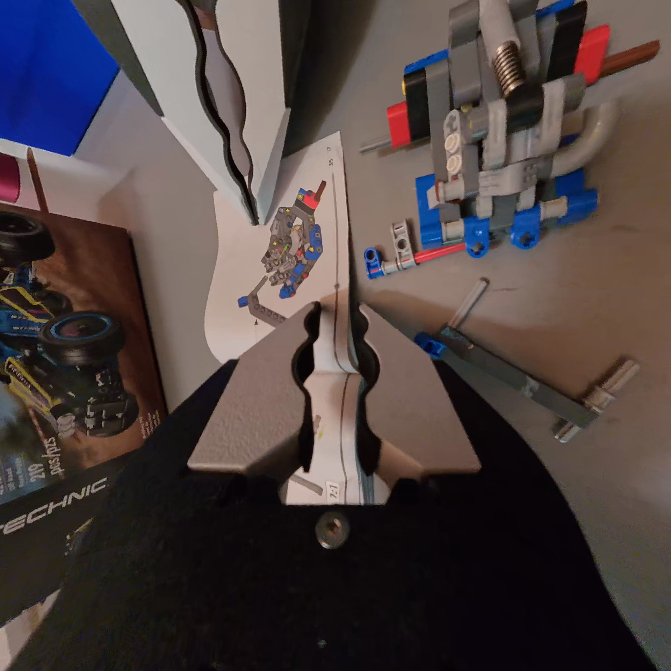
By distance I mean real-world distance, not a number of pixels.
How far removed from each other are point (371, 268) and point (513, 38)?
88 mm

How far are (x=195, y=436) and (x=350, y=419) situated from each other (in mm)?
98

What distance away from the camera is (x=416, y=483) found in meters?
0.060

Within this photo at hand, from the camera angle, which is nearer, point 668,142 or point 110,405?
point 668,142

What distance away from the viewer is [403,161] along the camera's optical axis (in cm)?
13.8

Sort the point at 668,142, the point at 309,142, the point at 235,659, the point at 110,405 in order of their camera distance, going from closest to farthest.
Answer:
the point at 235,659, the point at 668,142, the point at 309,142, the point at 110,405

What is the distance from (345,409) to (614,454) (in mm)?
114

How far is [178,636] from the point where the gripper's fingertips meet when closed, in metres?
0.129

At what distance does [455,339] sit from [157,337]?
0.248 m

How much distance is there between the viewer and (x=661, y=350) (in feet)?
0.333

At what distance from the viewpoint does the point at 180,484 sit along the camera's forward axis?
0.060 metres

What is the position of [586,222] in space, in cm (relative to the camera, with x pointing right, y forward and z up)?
(9.6, 10.8, 4.3)

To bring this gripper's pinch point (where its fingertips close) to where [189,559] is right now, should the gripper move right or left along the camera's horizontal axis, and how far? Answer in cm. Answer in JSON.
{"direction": "left", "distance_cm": 2.4}

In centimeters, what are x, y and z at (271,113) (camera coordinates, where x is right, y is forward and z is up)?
(-3.0, 13.4, 10.5)

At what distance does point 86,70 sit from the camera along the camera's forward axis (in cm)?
23.1

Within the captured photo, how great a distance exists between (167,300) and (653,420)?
0.301 meters

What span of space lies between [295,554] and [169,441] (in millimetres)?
42

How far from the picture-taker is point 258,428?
72 mm

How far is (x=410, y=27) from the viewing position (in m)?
0.131

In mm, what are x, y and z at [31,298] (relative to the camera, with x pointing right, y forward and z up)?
(-206, 191, 25)

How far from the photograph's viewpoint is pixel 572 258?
0.111 m

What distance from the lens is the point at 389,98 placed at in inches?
5.45

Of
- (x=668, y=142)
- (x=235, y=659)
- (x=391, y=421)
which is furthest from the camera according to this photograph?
(x=668, y=142)

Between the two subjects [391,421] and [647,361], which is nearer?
[391,421]

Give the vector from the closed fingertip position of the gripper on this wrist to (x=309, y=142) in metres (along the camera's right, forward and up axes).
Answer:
(-0.015, 0.009, 0.097)

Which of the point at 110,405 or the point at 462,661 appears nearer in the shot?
the point at 462,661

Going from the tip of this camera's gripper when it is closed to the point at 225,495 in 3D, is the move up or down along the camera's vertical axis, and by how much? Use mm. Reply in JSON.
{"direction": "down", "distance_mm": 48}
